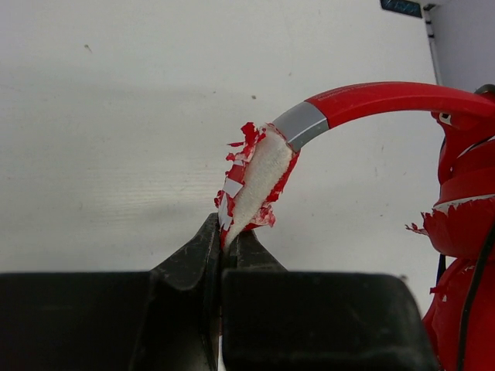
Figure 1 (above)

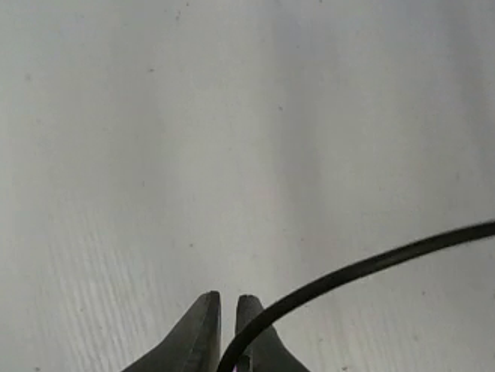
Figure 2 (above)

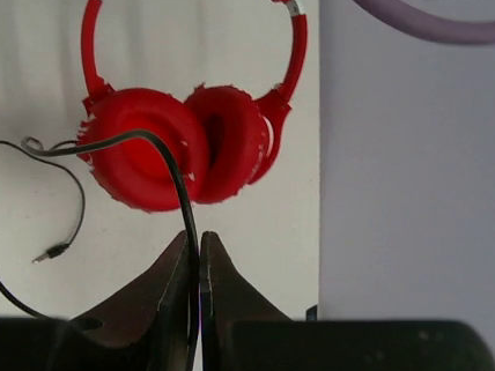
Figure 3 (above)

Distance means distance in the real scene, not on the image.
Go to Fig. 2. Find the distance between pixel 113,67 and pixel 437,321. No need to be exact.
~218 mm.
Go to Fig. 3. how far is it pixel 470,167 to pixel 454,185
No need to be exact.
~29 mm.
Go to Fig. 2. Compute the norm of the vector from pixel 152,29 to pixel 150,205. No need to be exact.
~95 mm.
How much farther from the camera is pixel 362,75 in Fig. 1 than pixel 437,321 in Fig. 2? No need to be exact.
190 mm.
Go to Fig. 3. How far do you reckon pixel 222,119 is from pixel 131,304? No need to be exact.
~248 mm.
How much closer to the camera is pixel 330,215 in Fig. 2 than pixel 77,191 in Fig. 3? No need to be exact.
113 mm.
